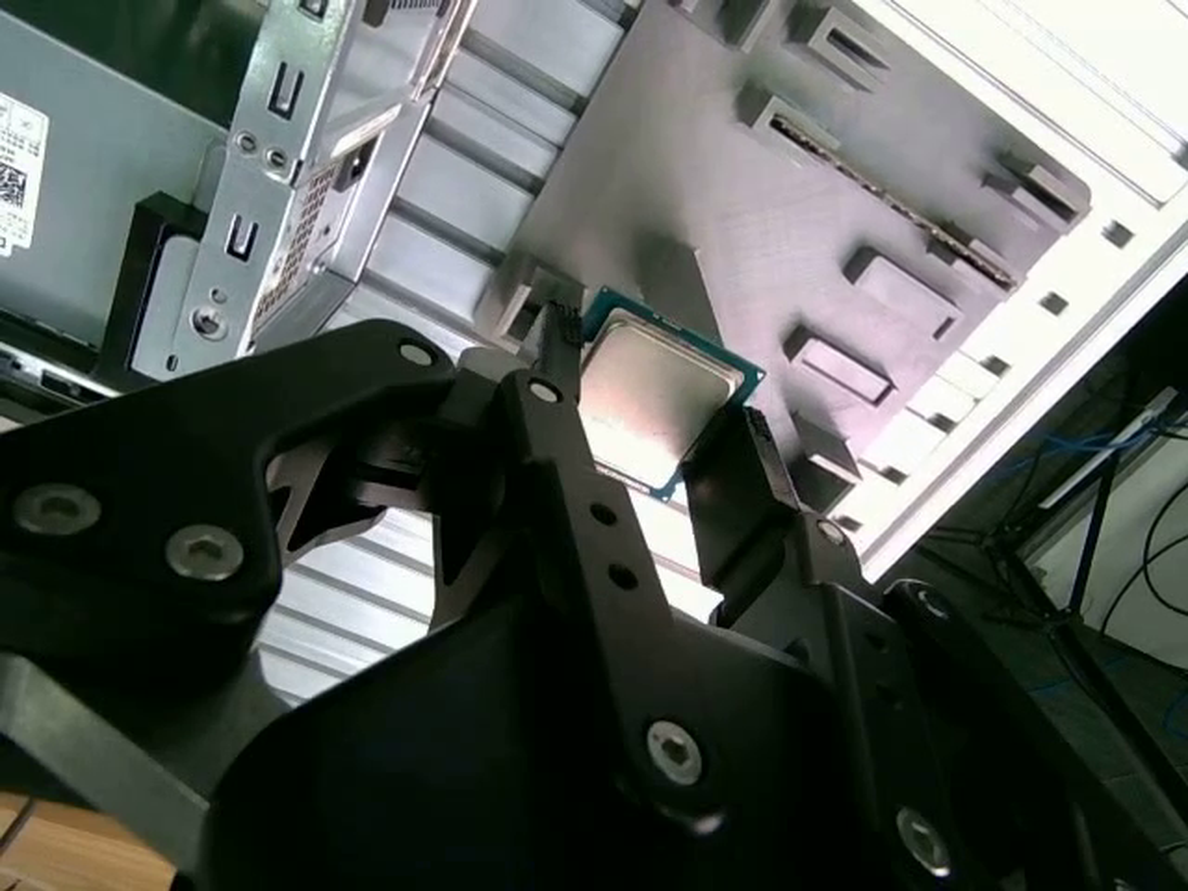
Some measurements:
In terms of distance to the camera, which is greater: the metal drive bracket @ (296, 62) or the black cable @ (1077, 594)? the black cable
